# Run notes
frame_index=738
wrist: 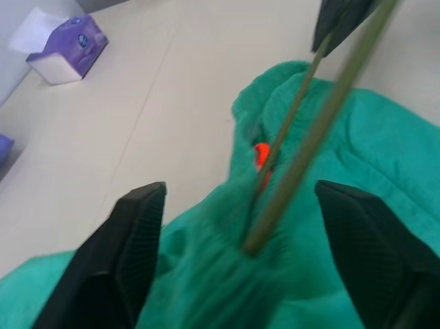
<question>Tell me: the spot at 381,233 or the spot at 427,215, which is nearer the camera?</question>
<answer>spot at 381,233</answer>
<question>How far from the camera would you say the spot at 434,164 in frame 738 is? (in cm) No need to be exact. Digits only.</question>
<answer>17</answer>
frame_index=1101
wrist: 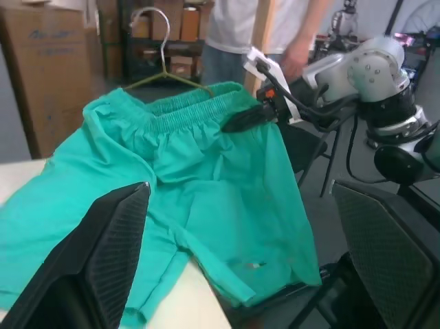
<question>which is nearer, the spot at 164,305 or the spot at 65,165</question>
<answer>spot at 164,305</answer>
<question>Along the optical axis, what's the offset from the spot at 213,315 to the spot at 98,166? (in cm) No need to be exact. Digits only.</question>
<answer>10</answer>
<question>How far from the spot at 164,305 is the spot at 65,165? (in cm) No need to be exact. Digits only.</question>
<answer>22</answer>
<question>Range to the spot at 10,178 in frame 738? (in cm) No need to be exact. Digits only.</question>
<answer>37</answer>
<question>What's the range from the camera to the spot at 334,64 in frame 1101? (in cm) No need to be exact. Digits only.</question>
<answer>34</answer>
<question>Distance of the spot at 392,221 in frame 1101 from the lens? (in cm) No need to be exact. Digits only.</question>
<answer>7</answer>
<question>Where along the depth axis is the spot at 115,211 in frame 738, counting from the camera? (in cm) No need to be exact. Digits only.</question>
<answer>8</answer>
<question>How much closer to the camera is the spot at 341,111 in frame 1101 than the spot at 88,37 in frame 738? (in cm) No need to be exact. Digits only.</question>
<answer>13</answer>
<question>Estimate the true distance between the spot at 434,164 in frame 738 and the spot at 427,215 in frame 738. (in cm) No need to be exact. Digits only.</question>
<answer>4</answer>
